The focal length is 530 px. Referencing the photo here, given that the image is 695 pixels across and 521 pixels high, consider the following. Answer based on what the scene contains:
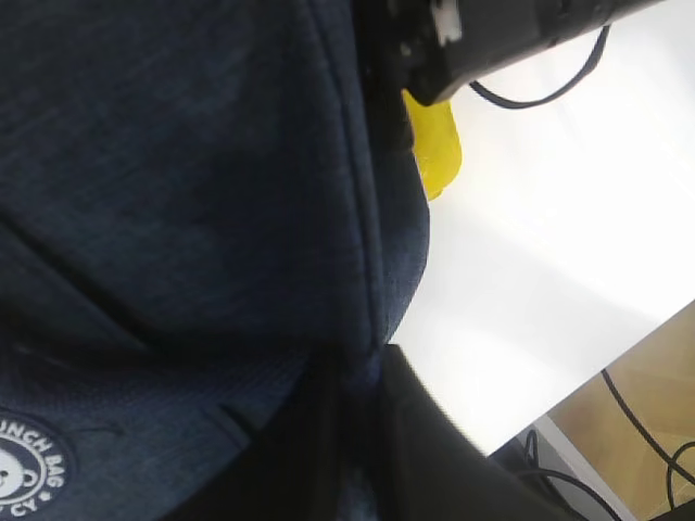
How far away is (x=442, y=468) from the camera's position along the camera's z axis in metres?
0.072

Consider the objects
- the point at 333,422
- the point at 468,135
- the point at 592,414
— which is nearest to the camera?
the point at 333,422

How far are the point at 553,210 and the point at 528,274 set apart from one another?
0.154ft

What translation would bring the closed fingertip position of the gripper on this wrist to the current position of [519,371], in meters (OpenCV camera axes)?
(0.113, 0.052, 0.242)

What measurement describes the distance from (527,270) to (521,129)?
0.094 meters

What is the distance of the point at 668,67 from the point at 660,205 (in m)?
0.099

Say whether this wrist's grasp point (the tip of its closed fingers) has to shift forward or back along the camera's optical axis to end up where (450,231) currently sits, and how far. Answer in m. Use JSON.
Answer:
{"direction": "forward", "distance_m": 0.220}

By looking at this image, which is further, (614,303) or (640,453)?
(640,453)

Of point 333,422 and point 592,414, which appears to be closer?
point 333,422

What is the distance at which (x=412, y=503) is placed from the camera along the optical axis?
6.4cm

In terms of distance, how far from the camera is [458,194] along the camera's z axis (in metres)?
0.340

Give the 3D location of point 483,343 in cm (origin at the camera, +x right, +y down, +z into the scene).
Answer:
(9.0, 6.6, 35.2)

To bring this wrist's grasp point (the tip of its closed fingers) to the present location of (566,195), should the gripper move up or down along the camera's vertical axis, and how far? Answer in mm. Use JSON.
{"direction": "up", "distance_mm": 67}

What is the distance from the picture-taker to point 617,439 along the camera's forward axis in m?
1.659

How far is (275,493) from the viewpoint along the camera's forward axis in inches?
2.61

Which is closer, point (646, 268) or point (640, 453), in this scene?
point (646, 268)

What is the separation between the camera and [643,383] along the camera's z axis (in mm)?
1586

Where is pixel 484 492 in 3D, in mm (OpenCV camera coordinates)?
(17, 31, 66)

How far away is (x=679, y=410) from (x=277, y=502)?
1.928m

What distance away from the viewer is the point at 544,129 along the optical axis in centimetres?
35.7

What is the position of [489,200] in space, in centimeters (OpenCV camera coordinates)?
(9.2, -2.8, 34.8)

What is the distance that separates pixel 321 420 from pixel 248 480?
0.018 m

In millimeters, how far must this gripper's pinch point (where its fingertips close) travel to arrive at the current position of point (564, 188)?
294

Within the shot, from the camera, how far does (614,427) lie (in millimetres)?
1651

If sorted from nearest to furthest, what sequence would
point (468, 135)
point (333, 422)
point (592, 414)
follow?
point (333, 422), point (468, 135), point (592, 414)

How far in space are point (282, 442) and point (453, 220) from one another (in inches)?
10.85

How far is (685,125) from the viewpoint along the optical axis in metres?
0.395
